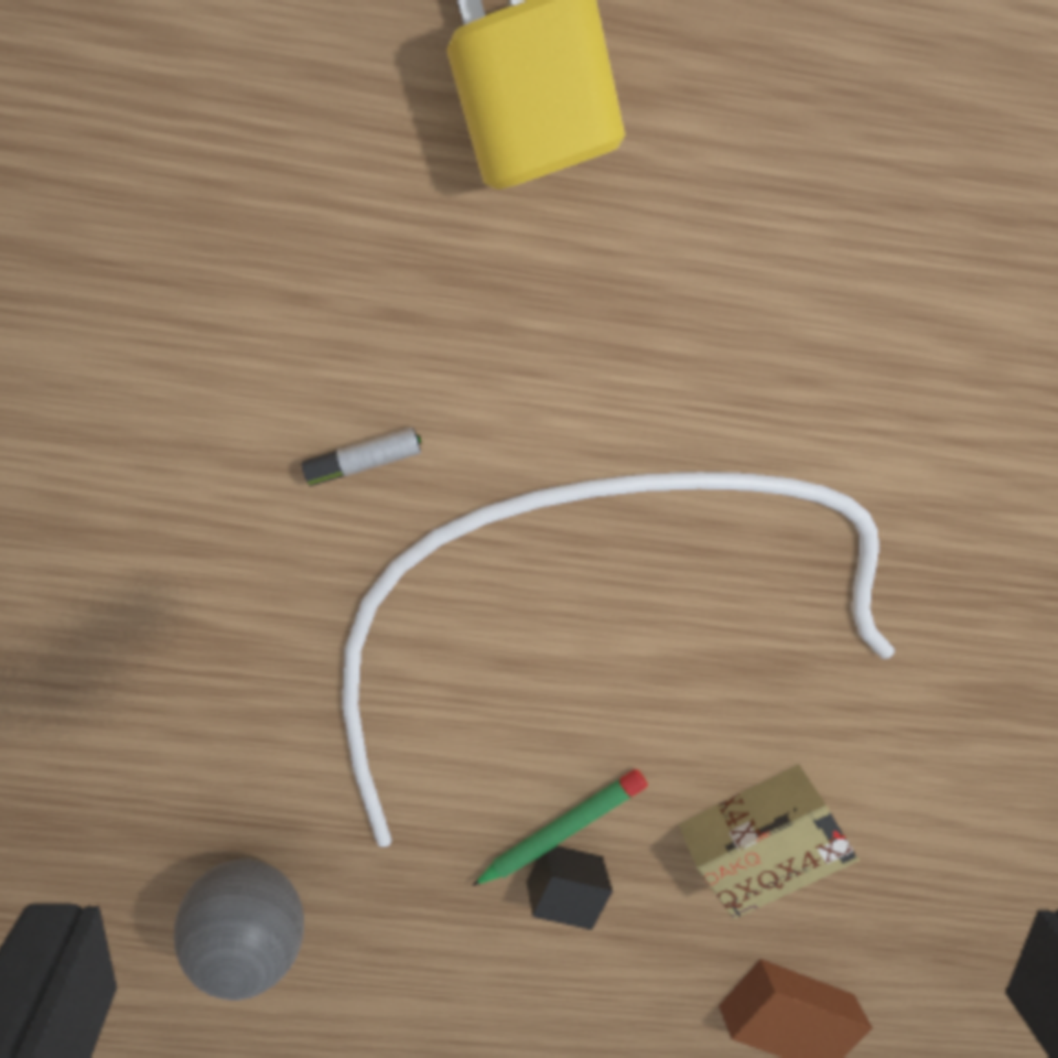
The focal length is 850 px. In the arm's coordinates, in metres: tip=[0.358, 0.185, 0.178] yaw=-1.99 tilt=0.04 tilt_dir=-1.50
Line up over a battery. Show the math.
Battery: pixel (362, 457)
Spot straight below the gripper: (451, 417)
Offset right in the image: about -0.033 m
Offset up in the image: about -0.012 m
Image right, in the arm's axes = (cos(yaw), sin(yaw)) = (cos(-1.99), sin(-1.99)) = (-0.407, -0.913)
Image up, in the arm's axes = (-sin(yaw), cos(yaw)) = (0.913, -0.407)
Move = offset right * image right + offset up * image up = -0.033 * (-0.407, -0.913) + (-0.012) * (0.913, -0.407) = (0.002, 0.035) m
Target = tip + move = (0.358, 0.185) + (0.002, 0.035) = (0.360, 0.220) m
Distance to move = sqrt(0.002^2 + 0.035^2) = 0.035 m
Lined up before the move (within 0.02 m)? 0.035 >= 0.02, so no
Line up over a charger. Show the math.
Charger: pixel (534, 87)
Spot straight below the gripper: (451, 417)
Offset right in the image: about 0.020 m
Offset up in the image: about 0.107 m
Image right, in the arm's axes = (cos(yaw), sin(yaw)) = (cos(-1.99), sin(-1.99)) = (-0.407, -0.913)
Image up, in the arm's axes = (-sin(yaw), cos(yaw)) = (0.913, -0.407)
Move = offset right * image right + offset up * image up = 0.020 * (-0.407, -0.913) + 0.107 * (0.913, -0.407) = (0.090, -0.062) m
Target = tip + move = (0.358, 0.185) + (0.090, -0.062) = (0.448, 0.123) m
Distance to move = sqrt(0.090^2 + (-0.062)^2) = 0.109 m
Lined up before the move (within 0.02 m)? 0.109 >= 0.02, so no
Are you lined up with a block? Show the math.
Block: pixel (569, 887)
Spot straight below the gripper: (451, 417)
Offset right in the image: about 0.055 m
Offset up in the image: about -0.212 m
Image right, in the arm's axes = (cos(yaw), sin(yaw)) = (cos(-1.99), sin(-1.99)) = (-0.407, -0.913)
Image up, in the arm's axes = (-sin(yaw), cos(yaw)) = (0.913, -0.407)
Move = offset right * image right + offset up * image up = 0.055 * (-0.407, -0.913) + (-0.212) * (0.913, -0.407) = (-0.216, 0.036) m
Target = tip + move = (0.358, 0.185) + (-0.216, 0.036) = (0.142, 0.221) m
Distance to move = sqrt((-0.216)^2 + 0.036^2) = 0.219 m
Lined up (within 0.02 m)? 0.219 >= 0.02, so no
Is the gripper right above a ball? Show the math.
Ball: pixel (239, 929)
Spot straight below the gripper: (451, 417)
Offset right in the image: about -0.088 m
Offset up in the image: about -0.205 m
Image right, in the arm's axes = (cos(yaw), sin(yaw)) = (cos(-1.99), sin(-1.99)) = (-0.407, -0.913)
Image up, in the arm's axes = (-sin(yaw), cos(yaw)) = (0.913, -0.407)
Move = offset right * image right + offset up * image up = -0.088 * (-0.407, -0.913) + (-0.205) * (0.913, -0.407) = (-0.151, 0.164) m
Target = tip + move = (0.358, 0.185) + (-0.151, 0.164) = (0.207, 0.349) m
Distance to move = sqrt((-0.151)^2 + 0.164^2) = 0.223 m
Lined up (within 0.02 m)? 0.223 >= 0.02, so no
